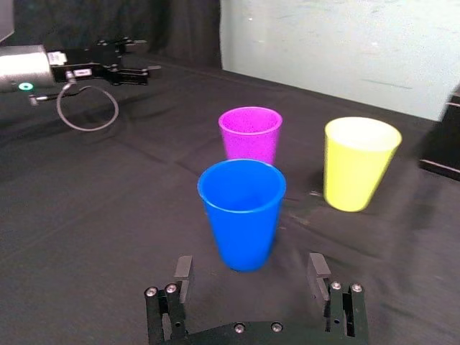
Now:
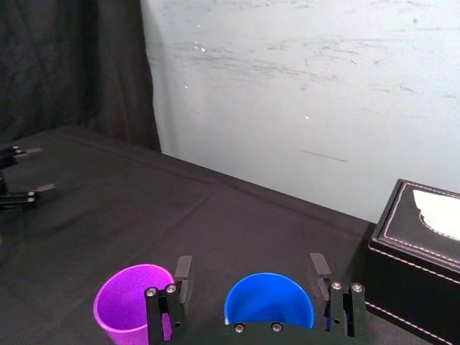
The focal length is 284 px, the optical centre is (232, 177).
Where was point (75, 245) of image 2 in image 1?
[171, 124]
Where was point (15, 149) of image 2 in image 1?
[126, 39]
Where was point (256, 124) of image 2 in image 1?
[318, 54]
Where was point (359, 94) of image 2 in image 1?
[435, 12]
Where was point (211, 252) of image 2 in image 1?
[288, 132]
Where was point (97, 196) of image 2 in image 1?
[181, 97]
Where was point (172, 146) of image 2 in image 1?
hidden
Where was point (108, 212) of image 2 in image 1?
[193, 106]
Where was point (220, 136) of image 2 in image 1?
[280, 68]
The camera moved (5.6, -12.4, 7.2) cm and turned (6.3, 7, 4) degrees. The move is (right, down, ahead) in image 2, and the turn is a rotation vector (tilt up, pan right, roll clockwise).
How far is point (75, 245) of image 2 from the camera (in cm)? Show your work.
In image 1: (171, 124)
Lens distortion: small
Corrected for the turn = (171, 124) rotated by (-6.3, -7, -4) degrees = (132, 160)
Disparity in y = 160 - 245 = -85 px
Pixels from centre = 160 - 177 = -17 px
Depth = (focal length * move down - pixels from centre * move ahead) / disparity = (284 * (-12.4) - (-17) * 7.2) / (-85) = (-3521.6 - (-122.4)) / (-85) = -3399.2 / (-85) = 40.0 cm
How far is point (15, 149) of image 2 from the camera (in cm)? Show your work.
In image 1: (126, 39)
Lens distortion: small
Corrected for the turn = (126, 39) rotated by (-6.3, -7, -4) degrees = (82, 78)
Disparity in y = 78 - 149 = -71 px
Pixels from centre = 78 - 177 = -99 px
Depth = (focal length * move down - pixels from centre * move ahead) / disparity = (284 * (-12.4) - (-99) * 7.2) / (-71) = (-3521.6 - (-712.8)) / (-71) = -2808.8 / (-71) = 39.6 cm
